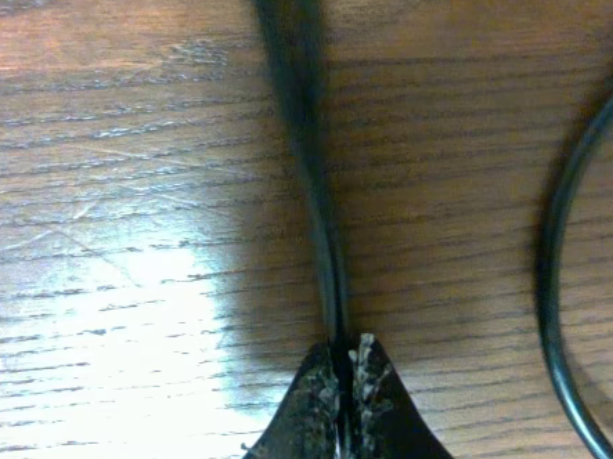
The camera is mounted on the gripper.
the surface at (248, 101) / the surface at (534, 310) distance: 0.08 m
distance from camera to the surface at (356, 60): 0.09 m
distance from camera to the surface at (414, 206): 0.10 m
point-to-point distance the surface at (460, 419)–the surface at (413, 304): 0.03 m
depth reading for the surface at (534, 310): 0.10 m
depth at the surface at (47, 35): 0.09 m
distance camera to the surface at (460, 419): 0.11 m
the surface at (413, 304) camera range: 0.10 m
